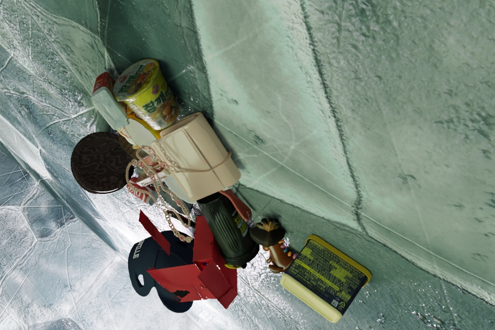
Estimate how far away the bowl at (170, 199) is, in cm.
119.6
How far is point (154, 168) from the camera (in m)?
1.049
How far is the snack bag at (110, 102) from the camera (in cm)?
90.7
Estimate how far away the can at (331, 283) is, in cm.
87.8
